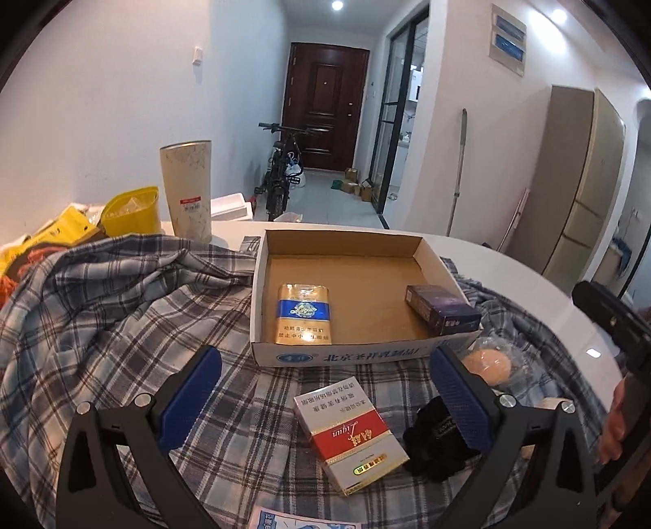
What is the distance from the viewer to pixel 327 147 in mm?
3662

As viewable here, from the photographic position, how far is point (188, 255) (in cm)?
27.2

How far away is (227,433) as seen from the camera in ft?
0.520

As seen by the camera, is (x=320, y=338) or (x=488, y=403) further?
(x=320, y=338)

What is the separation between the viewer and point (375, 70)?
2.543m

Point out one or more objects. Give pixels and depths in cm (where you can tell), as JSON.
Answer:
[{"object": "plaid shirt", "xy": [114, 309], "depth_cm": 21.1}, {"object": "red-and-white cigarette pack", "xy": [352, 427], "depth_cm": 15.9}, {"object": "yellow tub", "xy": [130, 212]}, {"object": "wrapped beige ball", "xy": [490, 366], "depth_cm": 19.6}, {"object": "gold-and-blue cigarette pack", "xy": [303, 313], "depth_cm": 24.8}, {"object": "shallow cardboard box", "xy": [261, 281]}]

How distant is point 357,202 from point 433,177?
60.02 inches

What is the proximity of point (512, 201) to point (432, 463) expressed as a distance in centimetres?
193.1

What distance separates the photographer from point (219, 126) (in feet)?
4.216

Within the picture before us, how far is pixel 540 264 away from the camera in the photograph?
4.103 feet

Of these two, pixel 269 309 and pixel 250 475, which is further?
pixel 269 309

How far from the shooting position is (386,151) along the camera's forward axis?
2.264 metres

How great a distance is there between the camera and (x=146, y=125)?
610 mm

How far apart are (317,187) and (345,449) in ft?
10.672

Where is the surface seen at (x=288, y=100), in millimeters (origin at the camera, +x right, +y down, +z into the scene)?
(-576, -2693, 3171)

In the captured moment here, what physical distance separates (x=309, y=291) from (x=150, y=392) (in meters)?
0.200

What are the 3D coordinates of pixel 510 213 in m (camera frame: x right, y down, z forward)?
(1.382, -0.453, 1.454)

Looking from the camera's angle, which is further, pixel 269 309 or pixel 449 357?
pixel 269 309
